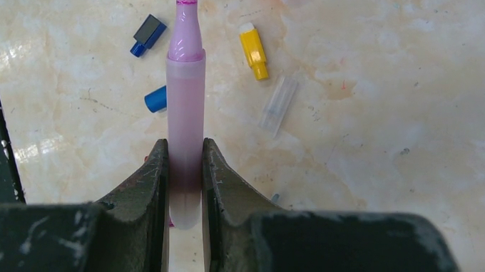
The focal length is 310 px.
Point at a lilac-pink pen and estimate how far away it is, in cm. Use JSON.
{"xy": [185, 67], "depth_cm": 10.5}
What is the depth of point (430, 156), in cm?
19.6
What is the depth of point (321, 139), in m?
0.21
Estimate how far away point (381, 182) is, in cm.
20.3
